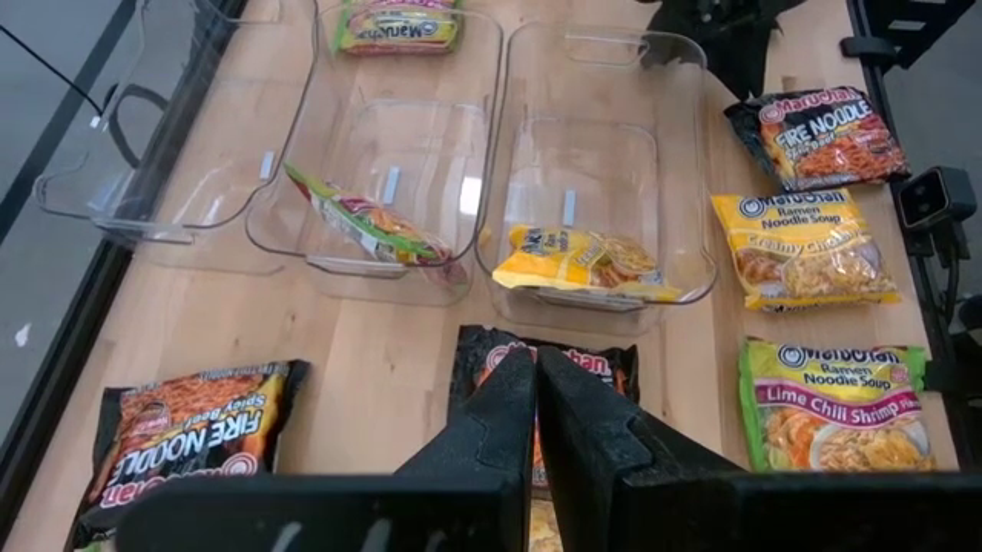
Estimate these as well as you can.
To line up with the gripper, the yellow creamy chicken packet at (803, 246) must be moved to the left in this image.
From the chili shrimp packet at (830, 404), the jaws are off to the left as seen in the photo.
the on-screen vertical direction for getting the yellow creamy chicken packet at (803, 246) to the chili shrimp packet at (830, 404) is down
